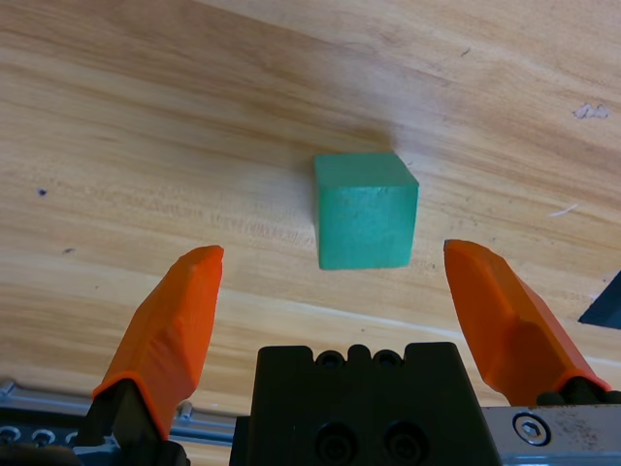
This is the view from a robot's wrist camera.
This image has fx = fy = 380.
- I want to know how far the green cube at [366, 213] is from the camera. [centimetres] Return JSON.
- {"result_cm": 15.6}
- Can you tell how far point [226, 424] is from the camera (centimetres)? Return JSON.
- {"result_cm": 27.3}
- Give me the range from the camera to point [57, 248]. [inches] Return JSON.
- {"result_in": 8.0}
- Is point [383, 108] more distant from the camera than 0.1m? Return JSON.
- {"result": true}
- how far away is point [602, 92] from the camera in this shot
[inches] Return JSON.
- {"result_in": 6.9}
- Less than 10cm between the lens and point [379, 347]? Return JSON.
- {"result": false}
